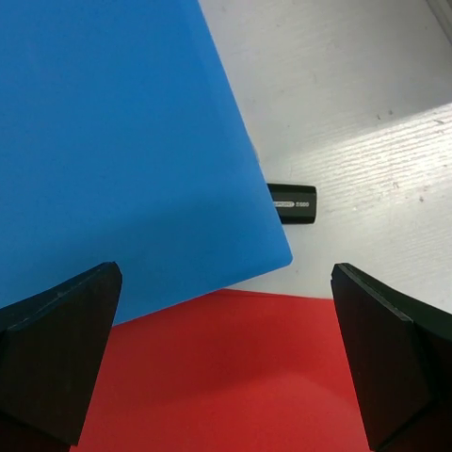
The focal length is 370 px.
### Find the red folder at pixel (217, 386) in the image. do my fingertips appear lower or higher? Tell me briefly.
The fingertips are higher in the image.

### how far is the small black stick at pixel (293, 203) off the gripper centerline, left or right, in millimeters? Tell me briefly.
My estimate is 40 mm right.

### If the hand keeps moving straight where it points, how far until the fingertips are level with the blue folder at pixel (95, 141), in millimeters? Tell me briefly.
Still 107 mm.

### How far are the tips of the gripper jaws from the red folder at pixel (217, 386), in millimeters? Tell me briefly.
Distance is 132 mm.

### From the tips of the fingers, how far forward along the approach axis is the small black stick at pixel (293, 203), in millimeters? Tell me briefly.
76 mm ahead.

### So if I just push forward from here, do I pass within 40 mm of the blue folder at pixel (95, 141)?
no

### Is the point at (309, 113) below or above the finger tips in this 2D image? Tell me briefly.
In the 2D image, the point at (309, 113) is above the finger tips.

